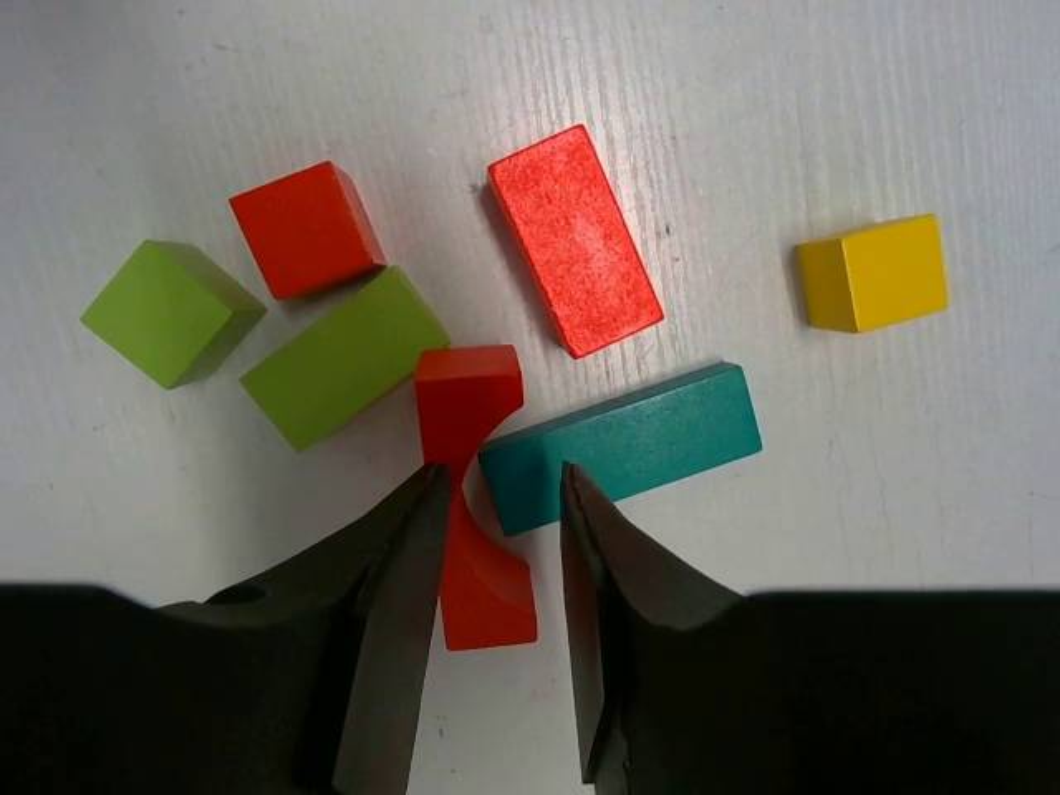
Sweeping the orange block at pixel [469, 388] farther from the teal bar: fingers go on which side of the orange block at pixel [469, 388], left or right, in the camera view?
right
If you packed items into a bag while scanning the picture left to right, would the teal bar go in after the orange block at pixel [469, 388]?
yes
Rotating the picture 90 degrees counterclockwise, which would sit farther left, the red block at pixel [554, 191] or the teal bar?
the red block
